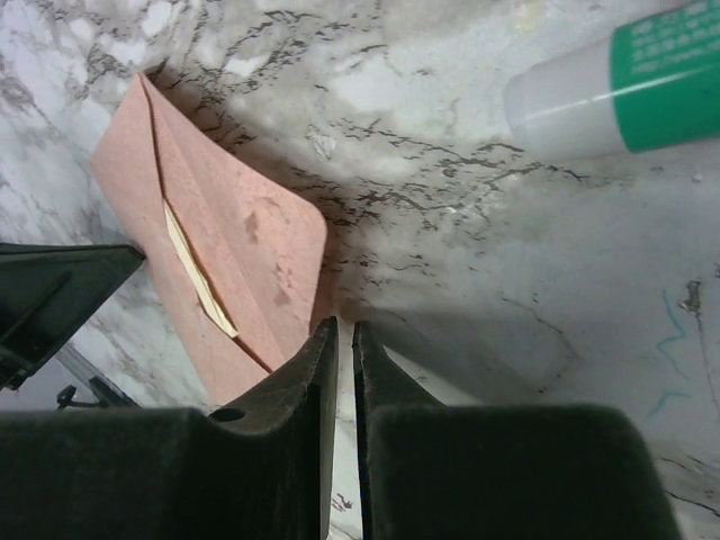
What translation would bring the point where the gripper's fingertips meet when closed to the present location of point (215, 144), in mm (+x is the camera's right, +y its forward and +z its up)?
(-46, 4, 64)

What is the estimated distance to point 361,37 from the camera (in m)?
0.11

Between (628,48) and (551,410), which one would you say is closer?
(551,410)

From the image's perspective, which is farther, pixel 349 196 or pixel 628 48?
pixel 349 196

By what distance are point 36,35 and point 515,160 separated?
26.5 cm

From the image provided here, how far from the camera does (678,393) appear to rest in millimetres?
93

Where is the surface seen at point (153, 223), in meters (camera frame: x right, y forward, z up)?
(-0.108, 0.226, 0.026)

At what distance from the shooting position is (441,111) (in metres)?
0.10

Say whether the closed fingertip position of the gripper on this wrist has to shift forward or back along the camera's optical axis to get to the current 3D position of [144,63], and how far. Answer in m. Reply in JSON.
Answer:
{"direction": "forward", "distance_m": 0.025}

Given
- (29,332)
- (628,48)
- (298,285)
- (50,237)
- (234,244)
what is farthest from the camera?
(50,237)

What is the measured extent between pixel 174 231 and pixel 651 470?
217 mm

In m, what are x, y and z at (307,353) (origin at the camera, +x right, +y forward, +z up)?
(-0.014, 0.111, -0.020)

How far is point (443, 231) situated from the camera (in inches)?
4.55

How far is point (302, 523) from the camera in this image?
0.09 metres

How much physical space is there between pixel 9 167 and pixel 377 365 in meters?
0.44

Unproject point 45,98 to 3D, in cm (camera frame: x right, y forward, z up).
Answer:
(-19.0, 26.0, 10.4)

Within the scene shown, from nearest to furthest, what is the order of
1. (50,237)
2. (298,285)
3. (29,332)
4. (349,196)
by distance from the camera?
(349,196), (298,285), (29,332), (50,237)

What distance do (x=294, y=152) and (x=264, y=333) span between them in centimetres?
8.7

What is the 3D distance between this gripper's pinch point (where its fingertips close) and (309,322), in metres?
0.02

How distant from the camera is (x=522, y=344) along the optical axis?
11.4 cm

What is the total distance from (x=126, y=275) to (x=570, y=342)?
0.24 meters

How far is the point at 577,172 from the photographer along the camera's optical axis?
0.09 m

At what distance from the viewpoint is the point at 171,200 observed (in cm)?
20.3

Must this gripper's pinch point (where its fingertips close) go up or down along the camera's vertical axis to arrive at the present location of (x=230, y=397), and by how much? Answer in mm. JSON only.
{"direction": "down", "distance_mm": 53}

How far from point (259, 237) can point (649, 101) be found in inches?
5.01

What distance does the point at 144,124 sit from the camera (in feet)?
0.61

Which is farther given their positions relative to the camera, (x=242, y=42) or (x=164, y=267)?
(x=164, y=267)
